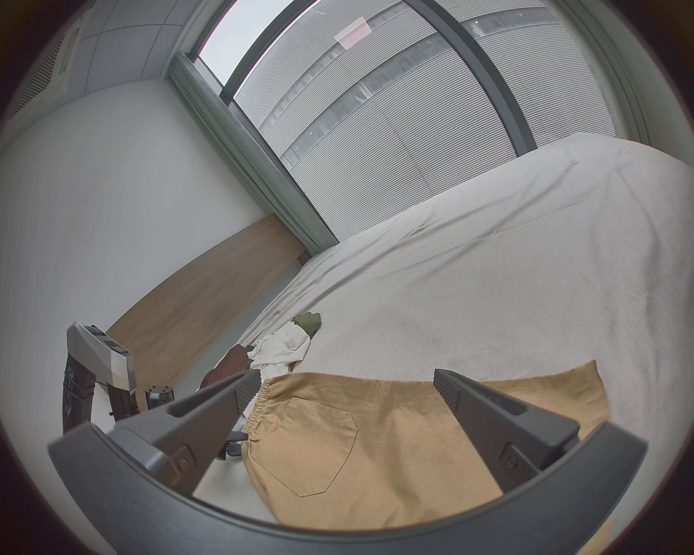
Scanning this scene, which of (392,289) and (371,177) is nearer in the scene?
(392,289)

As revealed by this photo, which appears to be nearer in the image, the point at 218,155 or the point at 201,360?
the point at 201,360

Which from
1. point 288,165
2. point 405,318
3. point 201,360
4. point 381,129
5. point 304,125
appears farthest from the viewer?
point 288,165

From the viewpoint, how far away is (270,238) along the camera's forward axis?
49.99 inches

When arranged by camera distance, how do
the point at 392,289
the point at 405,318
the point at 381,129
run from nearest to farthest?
the point at 405,318, the point at 392,289, the point at 381,129

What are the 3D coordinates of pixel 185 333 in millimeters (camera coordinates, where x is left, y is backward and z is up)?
(768, -707, -262)

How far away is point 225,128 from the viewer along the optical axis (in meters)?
0.988

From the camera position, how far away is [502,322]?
0.194m

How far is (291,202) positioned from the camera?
48.94 inches

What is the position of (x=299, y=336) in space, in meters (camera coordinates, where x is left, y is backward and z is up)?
(0.118, -0.455, -0.147)

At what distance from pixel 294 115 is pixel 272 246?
36.78 inches

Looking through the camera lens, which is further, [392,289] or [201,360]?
[201,360]

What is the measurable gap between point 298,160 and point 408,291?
1287mm

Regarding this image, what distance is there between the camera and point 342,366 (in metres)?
0.320

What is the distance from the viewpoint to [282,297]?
3.286 feet

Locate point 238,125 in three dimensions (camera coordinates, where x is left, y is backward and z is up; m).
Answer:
(0.770, -0.989, 1.093)

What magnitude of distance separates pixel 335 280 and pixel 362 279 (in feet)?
0.500

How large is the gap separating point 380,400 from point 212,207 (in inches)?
56.10

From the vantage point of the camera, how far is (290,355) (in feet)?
1.361

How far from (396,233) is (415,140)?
649mm

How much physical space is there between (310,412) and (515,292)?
0.346m

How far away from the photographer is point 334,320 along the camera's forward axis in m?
0.473

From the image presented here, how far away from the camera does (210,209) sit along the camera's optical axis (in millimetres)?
1046
